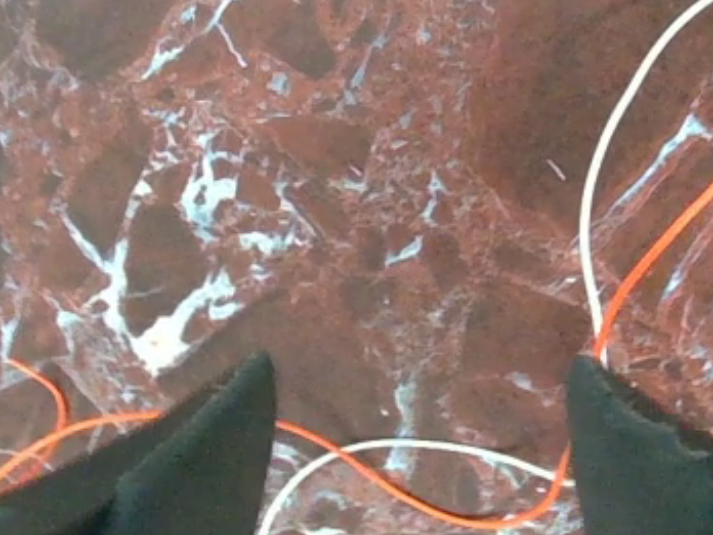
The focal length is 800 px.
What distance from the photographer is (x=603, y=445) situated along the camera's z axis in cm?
11.3

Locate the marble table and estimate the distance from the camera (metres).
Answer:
[31, 83], 0.325 metres

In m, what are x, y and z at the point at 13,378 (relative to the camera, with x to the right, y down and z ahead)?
(-0.137, 0.044, 0.331)

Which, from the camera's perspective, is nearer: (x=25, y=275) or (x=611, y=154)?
(x=611, y=154)

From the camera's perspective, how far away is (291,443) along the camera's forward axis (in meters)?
0.270

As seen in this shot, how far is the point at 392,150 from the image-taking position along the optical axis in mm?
252

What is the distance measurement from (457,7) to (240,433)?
165 mm

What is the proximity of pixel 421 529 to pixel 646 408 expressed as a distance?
0.153 meters

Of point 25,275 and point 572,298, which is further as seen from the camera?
point 25,275

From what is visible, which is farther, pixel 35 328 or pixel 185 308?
pixel 35 328

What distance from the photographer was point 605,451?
111mm

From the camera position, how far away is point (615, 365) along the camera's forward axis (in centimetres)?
22.0

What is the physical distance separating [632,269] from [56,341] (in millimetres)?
220

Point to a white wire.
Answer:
(589,195)

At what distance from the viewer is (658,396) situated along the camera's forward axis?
0.215m

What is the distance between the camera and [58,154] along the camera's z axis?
0.318 metres

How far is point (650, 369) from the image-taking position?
215mm

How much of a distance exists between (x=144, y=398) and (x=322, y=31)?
0.146 meters

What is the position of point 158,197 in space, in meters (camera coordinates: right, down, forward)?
(-0.071, -0.025, 0.295)
